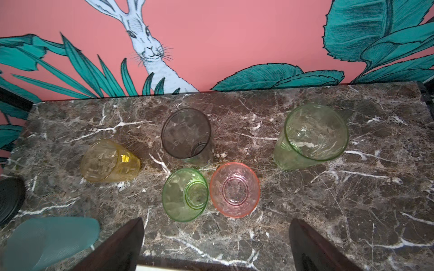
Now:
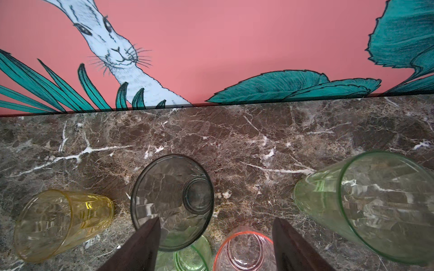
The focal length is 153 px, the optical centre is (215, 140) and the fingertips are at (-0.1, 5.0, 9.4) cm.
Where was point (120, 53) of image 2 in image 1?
[152, 50]
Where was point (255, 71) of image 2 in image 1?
[247, 65]
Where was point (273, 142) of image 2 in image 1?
[260, 118]
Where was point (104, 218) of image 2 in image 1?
[134, 167]
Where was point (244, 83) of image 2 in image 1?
[239, 73]
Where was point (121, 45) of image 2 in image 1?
[154, 45]
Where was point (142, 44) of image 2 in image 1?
[167, 44]
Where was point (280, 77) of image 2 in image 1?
[265, 69]
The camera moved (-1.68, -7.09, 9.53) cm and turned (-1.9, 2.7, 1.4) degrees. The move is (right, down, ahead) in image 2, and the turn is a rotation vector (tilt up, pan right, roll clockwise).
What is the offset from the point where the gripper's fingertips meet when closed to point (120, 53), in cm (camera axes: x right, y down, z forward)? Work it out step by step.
Match in image 1: (152, 50)
Lens distortion: small
With the camera's turn undone = (152, 50) rotated by (1.9, -2.7, -1.4) degrees = (140, 43)
Parallax in x = 140 - 120 = 20 px
Pixels from centre = 140 - 215 = -75 px
Depth = (focal length * move right - pixels from centre * move ahead) / parallax = (153 * (-1.68) - (-75) * 9.53) / 20 = (-257.04 - (-714.75)) / 20 = 457.71 / 20 = 22.9 cm
Right of the camera ~ -14.2 cm
Down from the camera ~ -12.2 cm
Offset = (right, down, depth) - fingertips = (-14.2, -12.2, 22.9) - (-0.1, 5.0, 9.4) = (-14.1, -17.2, 13.5) cm
Would the fingertips close on that exact spot? no
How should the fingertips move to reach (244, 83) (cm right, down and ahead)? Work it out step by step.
Match in image 1: (239, 73)
Lens distortion: small, but non-square pixels can throw off triangulation
Depth by eye ~ 28.9 cm
Right of the camera ~ 5.6 cm
Down from the camera ~ -10.1 cm
Offset = (right, down, depth) - fingertips = (5.6, -10.1, 28.9) - (-0.1, 5.0, 9.4) = (5.7, -15.1, 19.5) cm
Would the fingertips close on that exact spot? no
